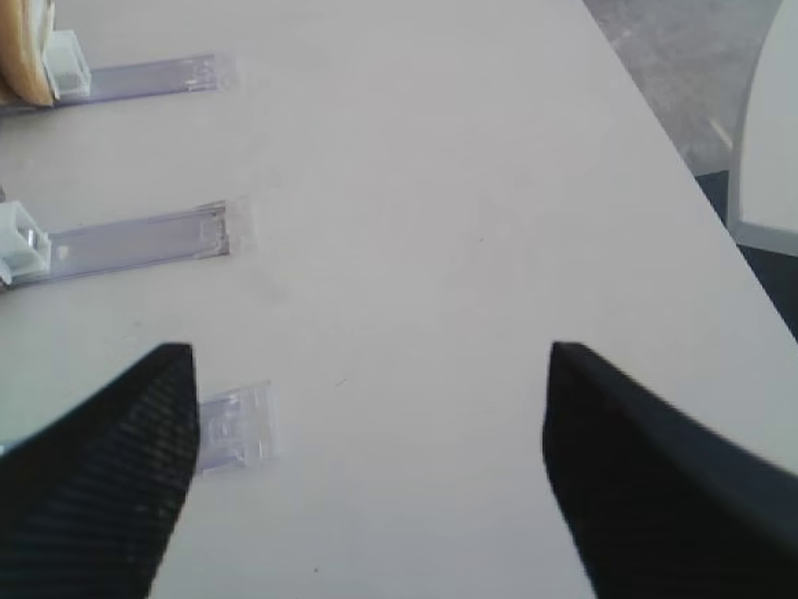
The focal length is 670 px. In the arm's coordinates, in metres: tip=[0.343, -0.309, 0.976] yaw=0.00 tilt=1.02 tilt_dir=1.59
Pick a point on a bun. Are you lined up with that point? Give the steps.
Bun: at (18, 2)
Going straight down, the gripper lands at: (384, 590)
Gap right in the image: about -0.215 m
Gap up in the image: about 0.310 m
Image right, in the arm's axes = (cos(yaw), sin(yaw)) = (cos(0.00), sin(0.00)) = (1.000, 0.000)
Image up, in the arm's axes = (-sin(yaw), cos(yaw)) = (0.000, 1.000)
Move = gap right * image right + gap up * image up = -0.215 * (1.000, 0.000) + 0.310 * (0.000, 1.000) = (-0.215, 0.310) m
New position = tip + move = (0.343, -0.309) + (-0.215, 0.310) = (0.128, 0.001) m
Length of the move = sqrt((-0.215)^2 + 0.310^2) = 0.377 m
Lined up (within 0.02 m)? 0.377 >= 0.02, so no
